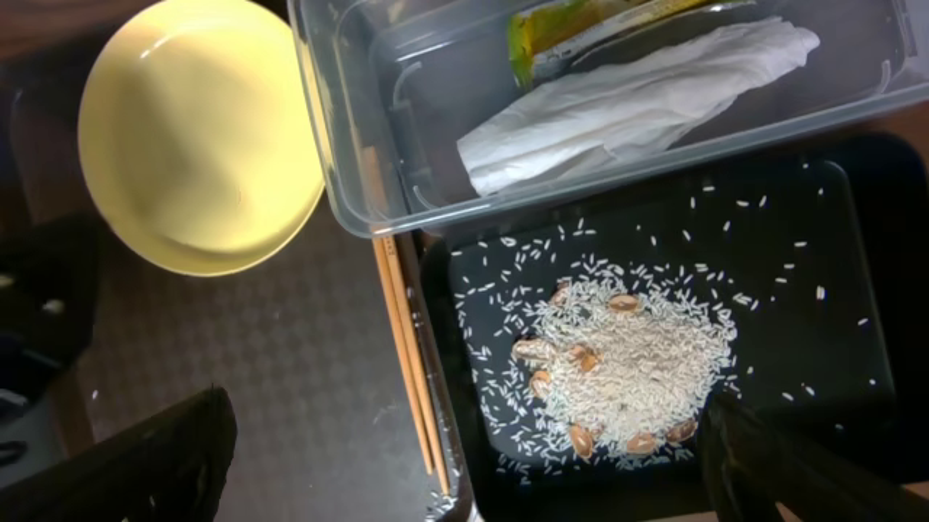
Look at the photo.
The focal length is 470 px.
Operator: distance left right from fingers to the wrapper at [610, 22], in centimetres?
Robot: right 8.3
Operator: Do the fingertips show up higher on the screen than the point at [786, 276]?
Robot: no
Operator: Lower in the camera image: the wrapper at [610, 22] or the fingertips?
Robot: the fingertips
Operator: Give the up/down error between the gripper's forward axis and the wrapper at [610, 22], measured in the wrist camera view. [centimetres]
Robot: up 8.3
